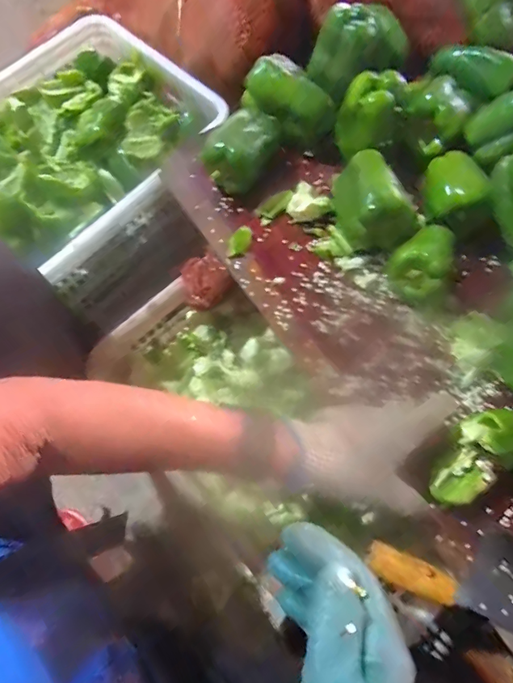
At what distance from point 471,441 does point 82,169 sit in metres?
0.691

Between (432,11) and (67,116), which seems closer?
(432,11)

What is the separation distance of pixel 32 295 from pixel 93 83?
1.330 feet

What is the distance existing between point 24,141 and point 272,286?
52.4cm

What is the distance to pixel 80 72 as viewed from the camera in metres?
0.773

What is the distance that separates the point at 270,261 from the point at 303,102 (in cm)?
21.1

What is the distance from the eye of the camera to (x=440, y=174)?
0.490 meters

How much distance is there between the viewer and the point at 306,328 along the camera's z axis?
480 mm

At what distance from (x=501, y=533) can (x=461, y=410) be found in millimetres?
126

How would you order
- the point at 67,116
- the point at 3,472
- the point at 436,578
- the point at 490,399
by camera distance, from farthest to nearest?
the point at 67,116 > the point at 490,399 > the point at 436,578 > the point at 3,472

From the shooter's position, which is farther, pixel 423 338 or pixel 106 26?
pixel 106 26

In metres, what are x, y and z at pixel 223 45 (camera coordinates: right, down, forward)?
(-0.055, -0.497, 0.691)

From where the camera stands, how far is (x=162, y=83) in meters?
0.722

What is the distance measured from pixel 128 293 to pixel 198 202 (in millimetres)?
327

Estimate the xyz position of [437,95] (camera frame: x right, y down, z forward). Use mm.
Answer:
(221, -299, 498)

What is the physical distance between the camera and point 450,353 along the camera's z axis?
460 mm

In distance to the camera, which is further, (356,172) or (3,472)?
(356,172)

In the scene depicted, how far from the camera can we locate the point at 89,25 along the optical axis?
757 mm

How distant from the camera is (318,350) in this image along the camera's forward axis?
47.4 centimetres

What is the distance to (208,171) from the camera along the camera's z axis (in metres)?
0.506

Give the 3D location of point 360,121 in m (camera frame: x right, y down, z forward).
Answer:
(0.121, -0.257, 0.479)

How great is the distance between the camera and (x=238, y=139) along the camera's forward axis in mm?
493

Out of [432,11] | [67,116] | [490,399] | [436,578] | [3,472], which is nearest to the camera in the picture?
[3,472]
